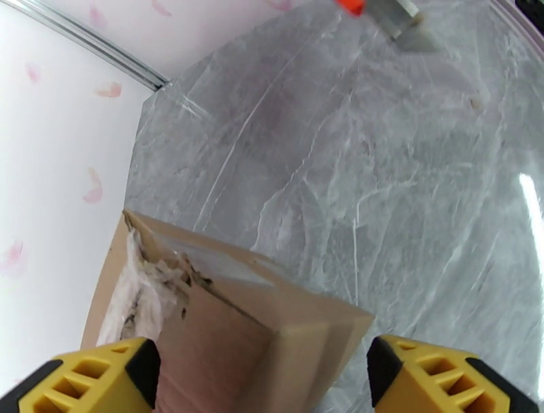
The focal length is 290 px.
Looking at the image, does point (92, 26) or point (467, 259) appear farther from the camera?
point (92, 26)

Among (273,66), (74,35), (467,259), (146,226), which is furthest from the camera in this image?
(74,35)

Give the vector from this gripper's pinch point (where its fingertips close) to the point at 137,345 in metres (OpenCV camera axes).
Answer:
(-0.045, -0.005, -0.011)

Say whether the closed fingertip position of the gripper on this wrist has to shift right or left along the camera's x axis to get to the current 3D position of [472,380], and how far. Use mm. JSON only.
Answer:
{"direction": "right", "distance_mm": 53}

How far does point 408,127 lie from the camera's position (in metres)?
0.243

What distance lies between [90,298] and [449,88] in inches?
22.73

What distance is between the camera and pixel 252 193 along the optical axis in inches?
12.90

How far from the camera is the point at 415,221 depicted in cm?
22.0

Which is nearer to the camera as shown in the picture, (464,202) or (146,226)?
(146,226)

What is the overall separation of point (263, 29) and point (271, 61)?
0.104 meters

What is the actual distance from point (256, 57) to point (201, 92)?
11.7 cm

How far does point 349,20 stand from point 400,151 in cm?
23.0

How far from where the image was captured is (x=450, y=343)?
0.173 meters

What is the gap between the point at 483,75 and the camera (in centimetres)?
20.2

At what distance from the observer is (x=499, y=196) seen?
0.178 metres

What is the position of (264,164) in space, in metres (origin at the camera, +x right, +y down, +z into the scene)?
(-0.001, -0.055, 0.329)

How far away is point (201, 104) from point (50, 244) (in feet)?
1.127

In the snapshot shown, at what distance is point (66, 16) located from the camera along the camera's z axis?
1.204 feet

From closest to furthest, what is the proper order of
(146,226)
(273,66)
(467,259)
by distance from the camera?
(146,226) → (467,259) → (273,66)

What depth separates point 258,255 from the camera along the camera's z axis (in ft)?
0.911

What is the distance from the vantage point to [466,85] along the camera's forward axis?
212 mm

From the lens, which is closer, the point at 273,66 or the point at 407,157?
the point at 407,157

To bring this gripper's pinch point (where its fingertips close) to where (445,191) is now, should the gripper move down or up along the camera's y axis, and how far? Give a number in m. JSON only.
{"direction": "up", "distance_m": 0.067}

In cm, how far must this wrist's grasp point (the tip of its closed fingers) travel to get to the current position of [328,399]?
18.1

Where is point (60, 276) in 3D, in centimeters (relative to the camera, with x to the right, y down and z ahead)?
(-32.7, 10.2, 35.7)

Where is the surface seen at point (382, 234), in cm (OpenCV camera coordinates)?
(10.2, 1.8, 23.5)

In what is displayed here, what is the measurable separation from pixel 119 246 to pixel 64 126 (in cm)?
42.4
